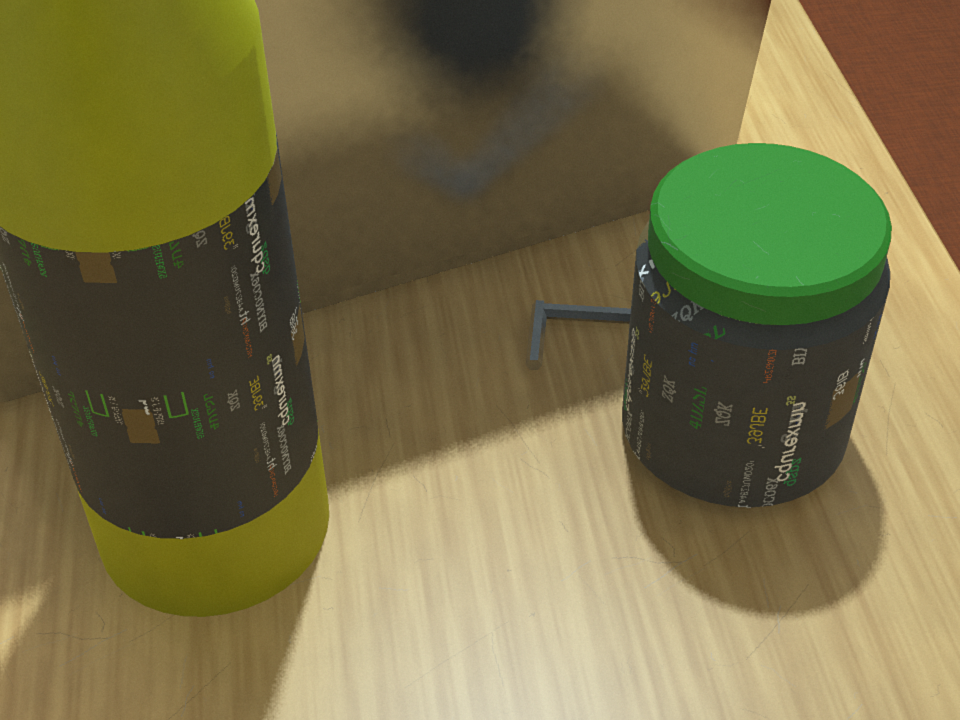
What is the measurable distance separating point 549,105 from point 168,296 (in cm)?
20.1

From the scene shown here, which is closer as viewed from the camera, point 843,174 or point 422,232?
point 843,174

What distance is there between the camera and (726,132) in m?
0.549

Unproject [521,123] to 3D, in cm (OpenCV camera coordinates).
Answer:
(1.5, -8.5, 49.7)

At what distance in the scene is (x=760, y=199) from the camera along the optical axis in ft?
1.370

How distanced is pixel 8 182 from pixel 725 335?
0.202 m

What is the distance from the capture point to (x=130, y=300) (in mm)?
337

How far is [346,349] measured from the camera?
1.689 feet

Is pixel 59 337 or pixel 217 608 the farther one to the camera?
pixel 217 608

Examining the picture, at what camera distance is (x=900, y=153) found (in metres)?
1.693

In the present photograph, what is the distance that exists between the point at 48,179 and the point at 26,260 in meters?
0.032

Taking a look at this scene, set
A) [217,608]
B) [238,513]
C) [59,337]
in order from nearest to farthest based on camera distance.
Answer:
[59,337] < [238,513] < [217,608]

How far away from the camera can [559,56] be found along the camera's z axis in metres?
0.480

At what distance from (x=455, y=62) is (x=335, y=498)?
15.1 cm

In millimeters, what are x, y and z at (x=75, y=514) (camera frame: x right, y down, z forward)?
(-135, 51, 462)

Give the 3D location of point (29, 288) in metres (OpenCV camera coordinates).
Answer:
(-0.112, -0.018, 0.343)

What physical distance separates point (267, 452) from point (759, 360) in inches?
5.70

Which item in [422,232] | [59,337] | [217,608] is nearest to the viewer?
[59,337]

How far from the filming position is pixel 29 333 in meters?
0.362

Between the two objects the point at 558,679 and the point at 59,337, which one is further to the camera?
the point at 558,679

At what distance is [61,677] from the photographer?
41.8 cm

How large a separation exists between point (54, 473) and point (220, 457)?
117 mm

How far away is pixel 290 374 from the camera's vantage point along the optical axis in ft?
1.280
